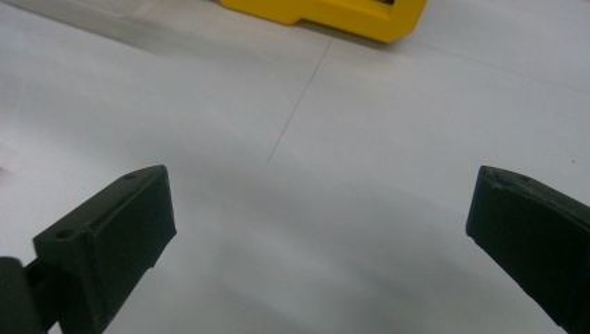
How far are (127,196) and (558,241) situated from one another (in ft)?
0.310

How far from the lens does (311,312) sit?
0.108 meters

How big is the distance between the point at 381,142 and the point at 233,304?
0.338 feet

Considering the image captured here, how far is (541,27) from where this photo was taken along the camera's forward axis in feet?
0.784

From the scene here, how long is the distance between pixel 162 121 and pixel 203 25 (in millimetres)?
84

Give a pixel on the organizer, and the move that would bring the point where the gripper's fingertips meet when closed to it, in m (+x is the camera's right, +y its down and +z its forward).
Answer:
(348, 18), offset (0.025, -0.098, 0.073)

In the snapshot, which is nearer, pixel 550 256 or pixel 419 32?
pixel 550 256

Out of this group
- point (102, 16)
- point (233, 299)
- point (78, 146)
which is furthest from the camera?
point (102, 16)

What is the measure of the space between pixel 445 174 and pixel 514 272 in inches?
3.13

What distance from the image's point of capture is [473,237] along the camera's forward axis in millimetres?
86

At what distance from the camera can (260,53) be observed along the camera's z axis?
0.612ft

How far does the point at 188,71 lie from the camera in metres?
0.172

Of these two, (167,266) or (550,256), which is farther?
(167,266)

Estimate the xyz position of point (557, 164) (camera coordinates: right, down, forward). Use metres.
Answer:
(0.139, -0.001, 0.159)

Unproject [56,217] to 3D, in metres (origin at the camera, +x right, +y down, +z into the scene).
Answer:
(-0.093, 0.020, 0.117)

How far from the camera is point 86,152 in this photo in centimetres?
13.5

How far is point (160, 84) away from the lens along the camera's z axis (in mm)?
164

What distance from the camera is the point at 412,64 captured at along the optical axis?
0.639 ft
